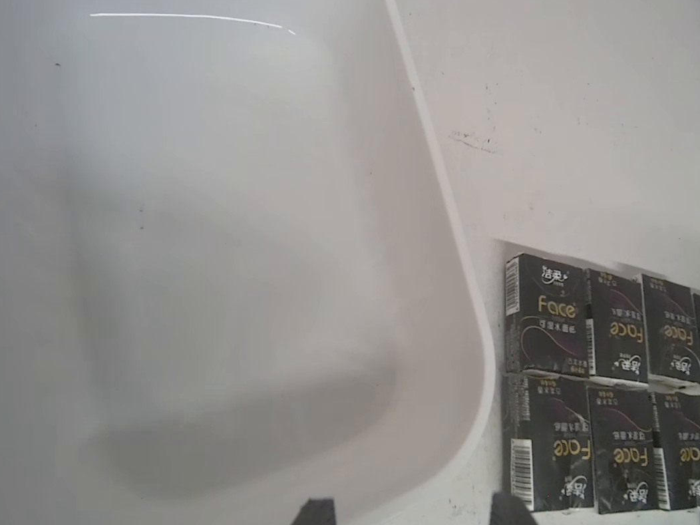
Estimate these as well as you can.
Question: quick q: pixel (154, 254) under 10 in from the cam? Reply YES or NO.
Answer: YES

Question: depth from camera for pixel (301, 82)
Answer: about 253 mm

